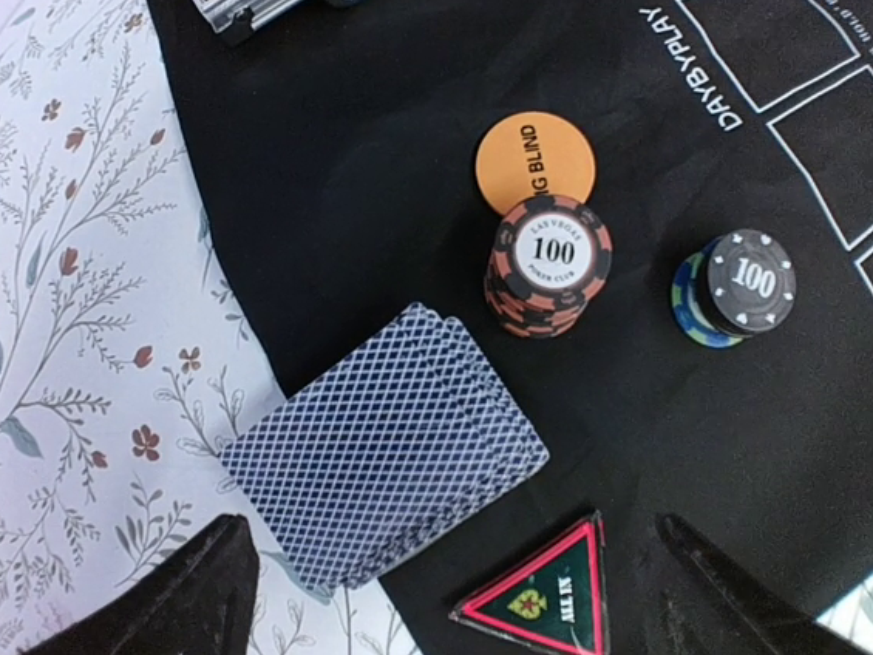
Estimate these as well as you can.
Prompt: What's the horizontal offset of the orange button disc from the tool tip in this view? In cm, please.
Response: Right by 3.6 cm.

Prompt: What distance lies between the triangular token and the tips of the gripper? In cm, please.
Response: About 11.1 cm.

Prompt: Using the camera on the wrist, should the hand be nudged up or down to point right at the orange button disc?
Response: Up.

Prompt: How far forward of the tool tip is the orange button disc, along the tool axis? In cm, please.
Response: About 14.5 cm.

